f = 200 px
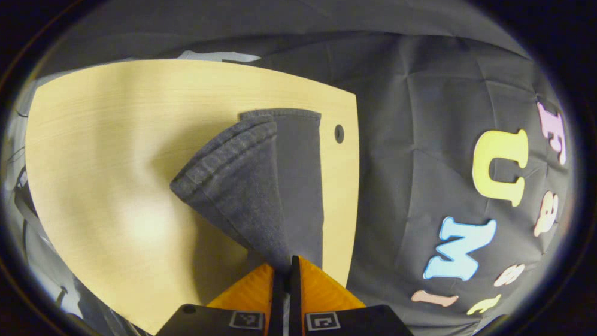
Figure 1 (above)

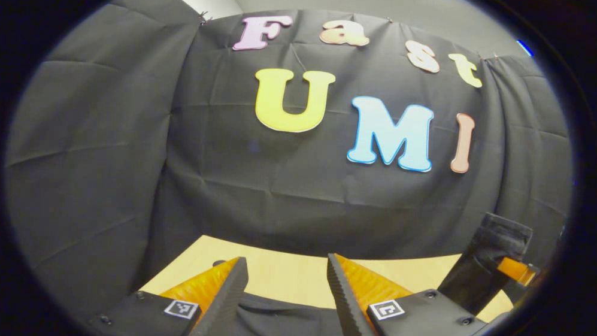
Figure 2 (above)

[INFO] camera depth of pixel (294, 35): 801 mm
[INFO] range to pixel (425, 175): 736 mm
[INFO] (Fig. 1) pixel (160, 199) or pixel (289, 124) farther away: pixel (289, 124)
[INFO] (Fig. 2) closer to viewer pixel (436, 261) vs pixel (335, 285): pixel (335, 285)
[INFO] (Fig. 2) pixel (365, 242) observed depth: 787 mm
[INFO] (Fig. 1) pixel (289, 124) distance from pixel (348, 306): 392 mm
